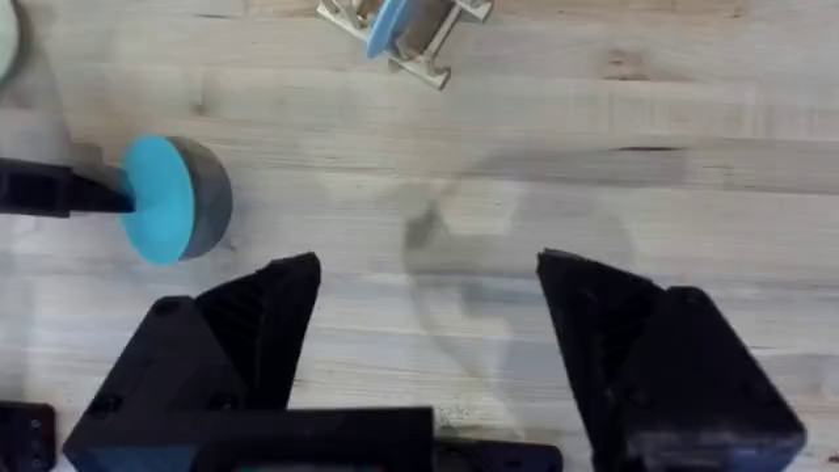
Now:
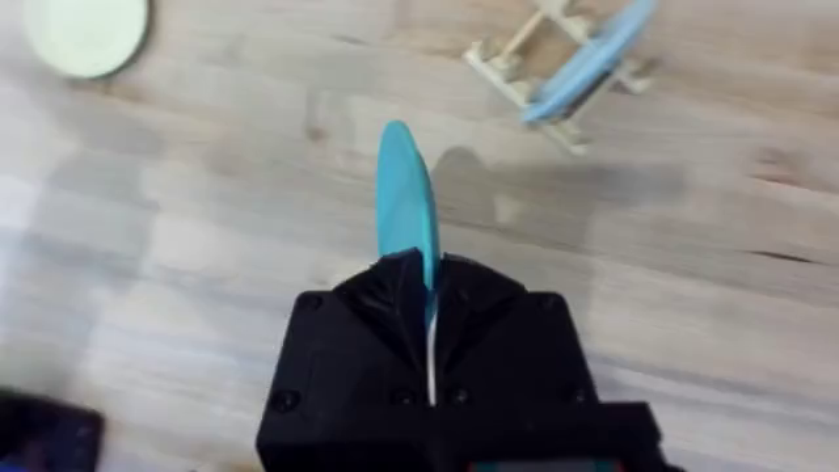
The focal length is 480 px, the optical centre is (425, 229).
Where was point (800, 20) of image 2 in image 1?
out of view
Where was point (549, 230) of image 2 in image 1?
[429, 161]
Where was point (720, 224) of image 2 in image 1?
[583, 129]
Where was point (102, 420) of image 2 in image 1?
[54, 411]
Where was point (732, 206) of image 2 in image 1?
[590, 110]
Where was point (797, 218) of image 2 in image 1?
[651, 110]
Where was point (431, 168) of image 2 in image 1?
[311, 123]
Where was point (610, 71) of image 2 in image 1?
[453, 1]
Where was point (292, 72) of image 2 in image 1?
[167, 55]
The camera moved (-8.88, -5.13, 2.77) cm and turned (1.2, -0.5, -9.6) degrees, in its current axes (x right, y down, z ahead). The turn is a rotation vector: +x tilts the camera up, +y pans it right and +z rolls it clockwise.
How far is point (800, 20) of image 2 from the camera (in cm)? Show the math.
Match in image 1: out of view, so can't triangulate
Estimated depth ≈ 37.8 cm
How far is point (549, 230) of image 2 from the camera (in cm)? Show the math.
Match in image 1: (429, 161)
Lens distortion: small
Corrected for the turn = (429, 161) rotated by (-1.2, 0.5, 9.6) degrees = (444, 173)
Parallax in x = 444 − 549 = -105 px
Pixels from centre = 444 − 425 = 19 px
Depth = (focal length × move right − pixels from centre × move ahead) / parallax = (480 × (-8.88) − 19 × 2.77) / (-105) = (-4262.4 − 52.63) / (-105) = -4315.03 / (-105) = 41.1 cm
